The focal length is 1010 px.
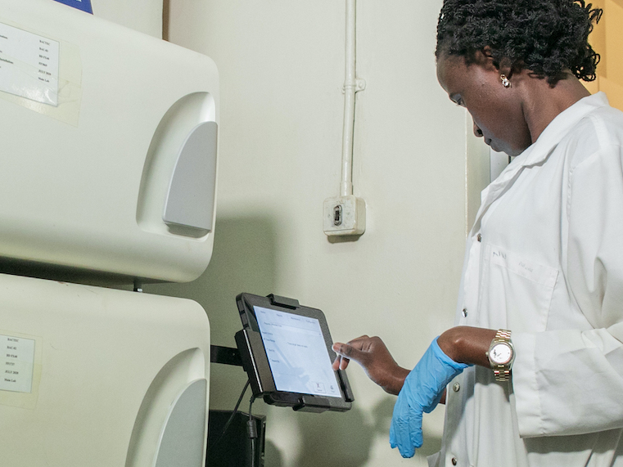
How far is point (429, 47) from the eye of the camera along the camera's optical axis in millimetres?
1809

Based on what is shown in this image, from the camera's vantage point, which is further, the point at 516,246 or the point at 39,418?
the point at 516,246

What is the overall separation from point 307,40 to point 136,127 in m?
0.81

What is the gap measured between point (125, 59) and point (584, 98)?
600 millimetres

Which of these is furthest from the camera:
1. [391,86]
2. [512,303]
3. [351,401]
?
[391,86]

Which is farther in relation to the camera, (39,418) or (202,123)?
(202,123)

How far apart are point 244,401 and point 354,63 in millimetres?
653

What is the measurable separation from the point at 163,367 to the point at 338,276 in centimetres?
65

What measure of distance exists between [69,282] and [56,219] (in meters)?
0.12

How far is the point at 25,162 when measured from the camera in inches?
43.1

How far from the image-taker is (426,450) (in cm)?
167

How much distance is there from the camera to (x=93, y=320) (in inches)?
45.3

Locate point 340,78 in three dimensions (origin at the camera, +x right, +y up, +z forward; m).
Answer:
(0.05, 0.29, 1.90)

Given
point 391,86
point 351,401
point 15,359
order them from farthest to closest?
point 391,86, point 351,401, point 15,359

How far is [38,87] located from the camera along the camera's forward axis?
44.0 inches

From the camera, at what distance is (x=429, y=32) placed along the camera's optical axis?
5.94 feet

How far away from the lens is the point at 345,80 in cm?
188

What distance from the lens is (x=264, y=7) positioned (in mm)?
2051

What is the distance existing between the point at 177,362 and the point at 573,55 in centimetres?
68

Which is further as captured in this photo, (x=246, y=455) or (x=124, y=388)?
(x=246, y=455)

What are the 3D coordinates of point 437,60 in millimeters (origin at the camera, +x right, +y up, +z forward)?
(175, 244, 1478)

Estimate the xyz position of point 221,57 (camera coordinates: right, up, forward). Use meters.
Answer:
(-0.19, 0.36, 2.10)

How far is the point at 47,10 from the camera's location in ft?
3.76
